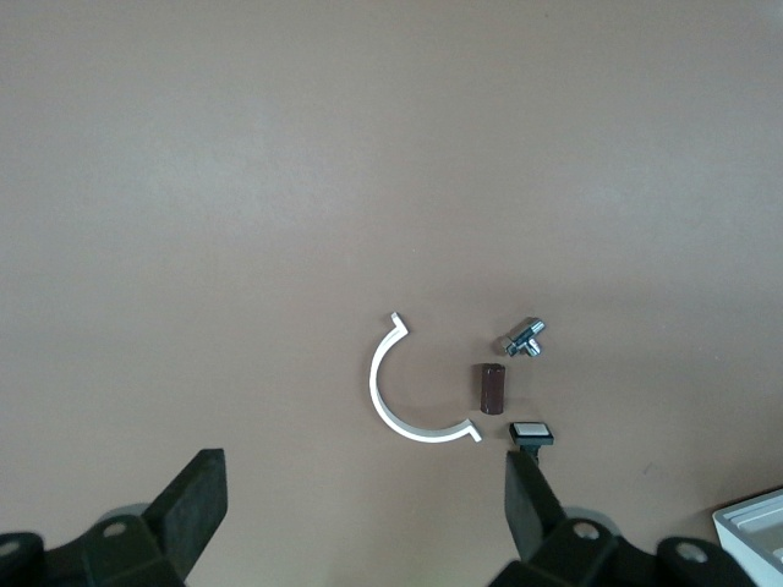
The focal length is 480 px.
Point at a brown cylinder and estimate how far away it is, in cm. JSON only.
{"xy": [493, 373], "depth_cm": 60.1}
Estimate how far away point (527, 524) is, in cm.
12.7
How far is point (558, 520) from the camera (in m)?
0.12
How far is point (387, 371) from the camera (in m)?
0.62
